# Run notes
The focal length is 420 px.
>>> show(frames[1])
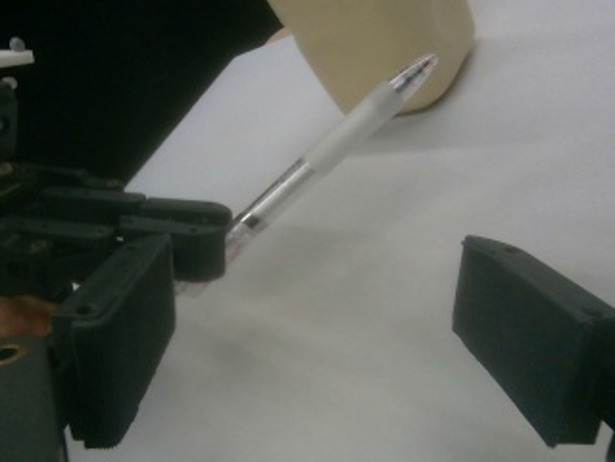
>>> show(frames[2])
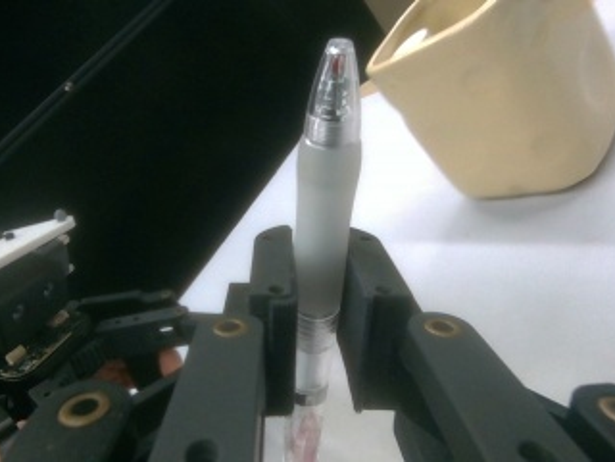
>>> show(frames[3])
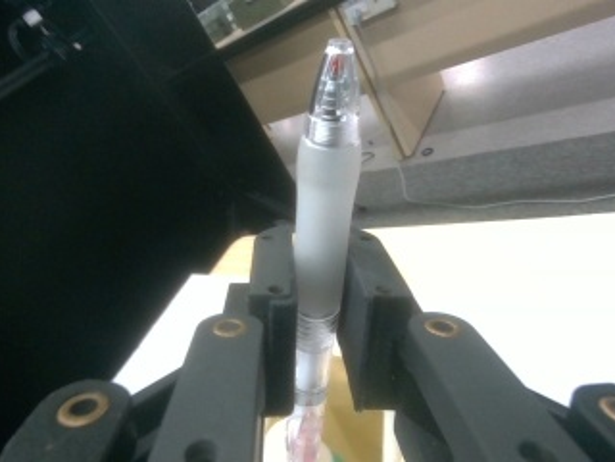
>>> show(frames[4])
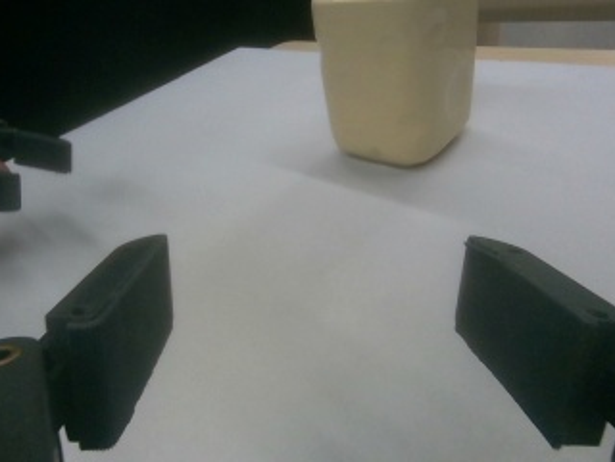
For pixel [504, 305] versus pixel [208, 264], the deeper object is pixel [208, 264].
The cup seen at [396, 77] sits 25.4 cm from the camera.
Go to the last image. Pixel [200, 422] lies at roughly 17.4 cm from the camera.
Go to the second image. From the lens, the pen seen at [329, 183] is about 7.6 cm away.
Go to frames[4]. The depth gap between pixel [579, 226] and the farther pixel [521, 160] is 5.5 cm.
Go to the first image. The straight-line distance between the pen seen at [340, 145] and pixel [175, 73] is 135.5 cm.
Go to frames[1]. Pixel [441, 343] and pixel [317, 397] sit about 5.7 cm from each other.
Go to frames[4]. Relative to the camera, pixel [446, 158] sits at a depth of 30.1 cm.
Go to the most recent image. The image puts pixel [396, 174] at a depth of 29.6 cm.
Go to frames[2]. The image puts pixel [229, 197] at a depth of 136.3 cm.
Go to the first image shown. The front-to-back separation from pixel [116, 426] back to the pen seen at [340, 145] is 9.1 cm.
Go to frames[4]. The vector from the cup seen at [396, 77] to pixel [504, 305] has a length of 19.9 cm.
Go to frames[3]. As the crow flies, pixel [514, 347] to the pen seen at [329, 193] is 26.8 cm.
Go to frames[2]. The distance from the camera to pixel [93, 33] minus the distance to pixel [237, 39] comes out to -21.3 cm.
